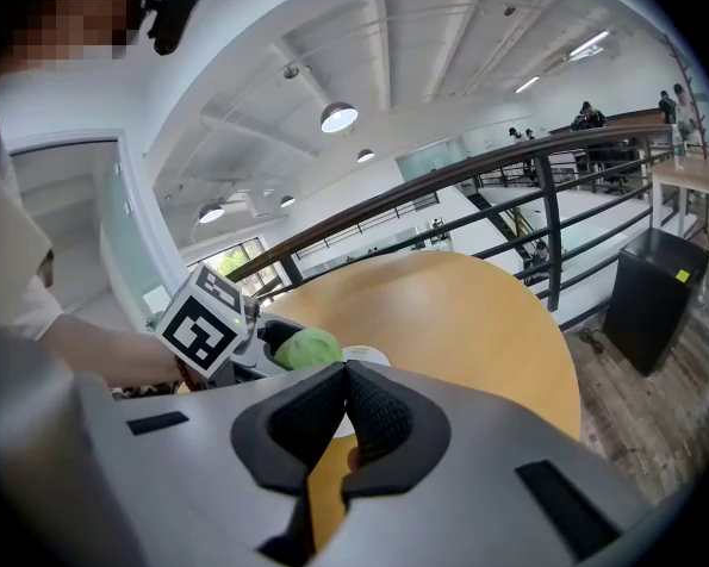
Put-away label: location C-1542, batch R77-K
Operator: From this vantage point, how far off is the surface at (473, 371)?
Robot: ~0.18 m
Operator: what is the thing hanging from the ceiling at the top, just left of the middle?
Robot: It's a dome-shaped pendant lamp that is switched on.
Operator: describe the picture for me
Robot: A wide-angle gripper view of a round wooden table next to a railing in a bright indoor space, with a second gripper on the left holding something light green and a few people in the background.
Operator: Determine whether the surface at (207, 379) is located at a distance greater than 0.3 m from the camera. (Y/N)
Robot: N
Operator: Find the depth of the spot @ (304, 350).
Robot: ~0.21 m
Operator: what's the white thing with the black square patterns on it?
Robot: It's a cube with printed fiducial markers on its faces.
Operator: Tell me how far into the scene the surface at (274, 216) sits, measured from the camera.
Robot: ~6.26 m
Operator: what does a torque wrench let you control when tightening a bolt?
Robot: The torque applied to it
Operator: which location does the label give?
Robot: C-1542
